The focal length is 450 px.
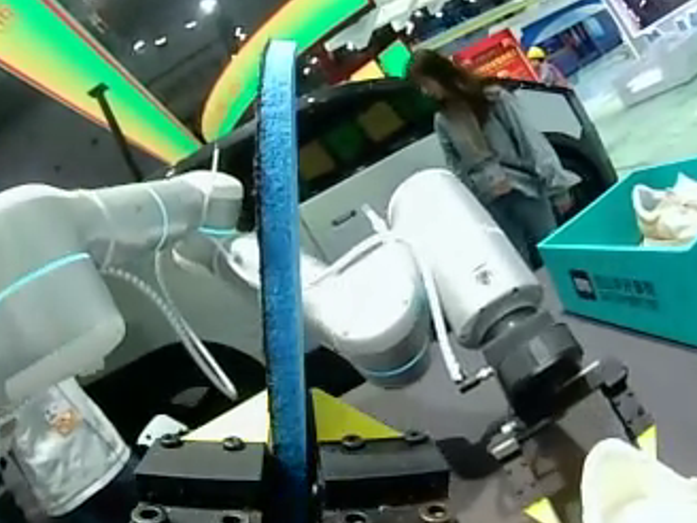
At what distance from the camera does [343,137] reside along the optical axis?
2.85 metres

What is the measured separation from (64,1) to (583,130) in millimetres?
6084

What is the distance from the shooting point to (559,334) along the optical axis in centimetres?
30.7

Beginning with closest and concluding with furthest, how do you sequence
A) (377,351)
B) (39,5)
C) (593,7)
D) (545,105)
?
(377,351), (545,105), (39,5), (593,7)

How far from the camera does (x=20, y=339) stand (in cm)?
32.5

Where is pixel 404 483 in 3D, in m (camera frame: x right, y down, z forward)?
(0.012, 0.043, 0.080)

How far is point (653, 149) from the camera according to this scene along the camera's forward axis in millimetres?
3632

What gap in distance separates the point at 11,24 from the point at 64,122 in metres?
1.77

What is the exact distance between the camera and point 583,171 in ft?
9.49

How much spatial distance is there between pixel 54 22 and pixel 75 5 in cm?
37.4

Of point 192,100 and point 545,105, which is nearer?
point 545,105

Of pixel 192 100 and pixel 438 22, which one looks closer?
pixel 192 100

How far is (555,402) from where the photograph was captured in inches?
13.17

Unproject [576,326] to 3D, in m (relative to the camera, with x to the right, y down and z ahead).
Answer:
(0.395, 0.115, 0.701)

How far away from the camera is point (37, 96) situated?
504.5 cm

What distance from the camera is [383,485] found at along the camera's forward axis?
0.08 meters

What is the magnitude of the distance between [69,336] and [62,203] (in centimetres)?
13.6
